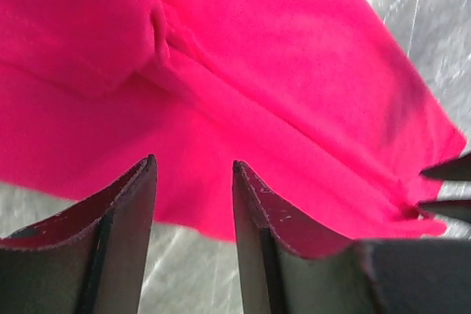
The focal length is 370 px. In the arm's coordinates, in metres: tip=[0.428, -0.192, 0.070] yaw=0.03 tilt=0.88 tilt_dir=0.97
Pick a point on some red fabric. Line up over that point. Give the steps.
Red fabric: at (93, 33)
Where the gripper would land: (137, 139)
Offset right in the picture ≈ -0.021 m
Offset up in the picture ≈ 0.054 m
Picture right, in the arm's axes = (cos(yaw), sin(yaw)) = (cos(0.03), sin(0.03)) = (1.000, 0.030)
Picture up, in the arm's axes = (-sin(yaw), cos(yaw)) = (-0.030, 1.000)
Move = offset right × picture right + offset up × picture up = -0.021 × (1.000, 0.030) + 0.054 × (-0.030, 1.000) = (-0.023, 0.053) m
Goal = tip + move = (0.428, -0.192) + (-0.023, 0.053) = (0.405, -0.139) m
Distance to move = √((-0.023)² + 0.053²) = 0.058 m
Lined up before the move (within 0.02 m)? 0.058 ≥ 0.02, so no
